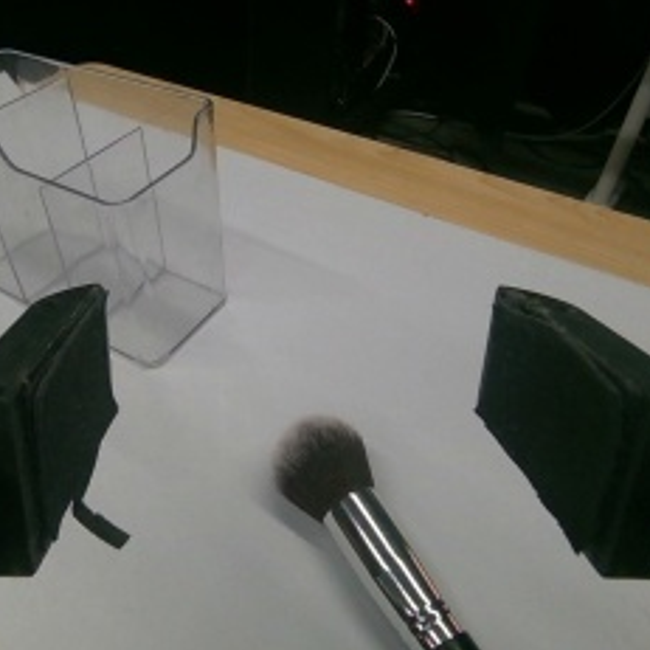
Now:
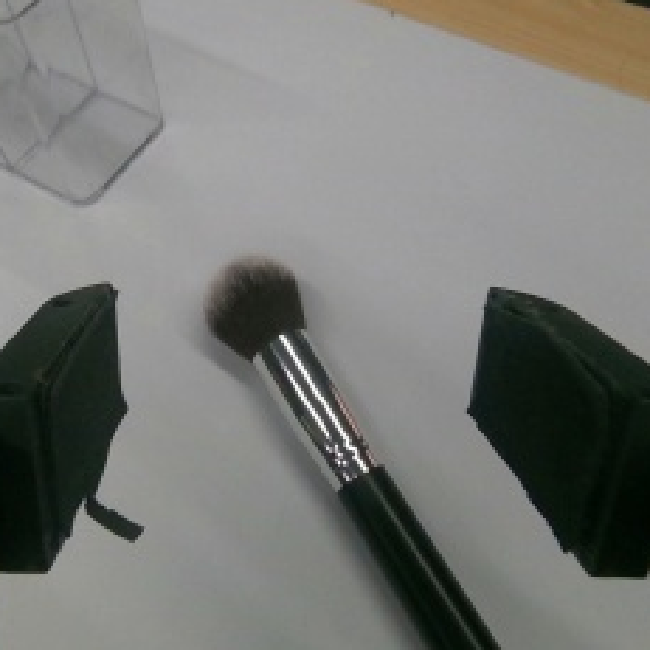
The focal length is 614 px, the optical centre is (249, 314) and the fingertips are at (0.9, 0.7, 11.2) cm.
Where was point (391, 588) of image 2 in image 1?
out of view
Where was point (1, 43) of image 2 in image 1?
[105, 222]
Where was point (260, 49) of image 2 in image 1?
[310, 241]
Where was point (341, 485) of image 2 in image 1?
out of view
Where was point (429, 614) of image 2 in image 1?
out of view
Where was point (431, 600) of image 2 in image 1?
out of view
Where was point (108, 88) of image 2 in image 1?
[176, 269]
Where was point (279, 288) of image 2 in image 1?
[348, 445]
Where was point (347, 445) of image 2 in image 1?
[428, 609]
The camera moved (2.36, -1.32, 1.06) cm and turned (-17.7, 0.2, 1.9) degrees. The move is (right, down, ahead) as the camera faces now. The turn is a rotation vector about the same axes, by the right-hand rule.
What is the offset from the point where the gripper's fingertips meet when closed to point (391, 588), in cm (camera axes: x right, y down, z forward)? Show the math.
In image 1: out of view, so can't triangulate
Depth ~ 16.9 cm
Right of the camera = (x - centre x) * depth / focal length = (391 - 249) * 16.9 / 614 = 3.9 cm
Down from the camera = (y - centre y) * depth / focal length = (588 - 314) * 16.9 / 614 = 7.5 cm
From the fingertips = (right, down, depth) - fingertips = (3.9, 7.5, 16.9) - (0.9, 0.7, 11.2) = (3.0, 6.8, 5.7) cm
Would the fingertips close on that exact spot? no
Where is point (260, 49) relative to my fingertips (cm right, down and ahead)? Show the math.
In image 1: (310, 241)
Lens distortion: small
Without the rotation = (310, 241) rotated by (17.7, -0.2, -1.9) degrees = (307, 32)
Disparity in x = 307 - 260 = 47 px
Pixels from centre = 307 - 249 = 58 px
Depth = (focal length * move right - pixels from centre * move ahead) / disparity = (614 * 2.36 - 58 * 1.06) / 47 = (1449.04 - 61.48) / 47 = 1387.56 / 47 = 29.5 cm
Right of the camera = (x - centre x) * depth / focal length = (260 - 249) * 29.5 / 614 = 0.5 cm
Down from the camera = (y - centre y) * depth / focal length = (49 - 314) * 29.5 / 614 = -12.7 cm
From the fingertips = (right, down, depth) - fingertips = (0.5, -12.7, 29.5) - (0.9, 0.7, 11.2) = (-0.4, -13.4, 18.3) cm
Would the fingertips close on that exact spot? no
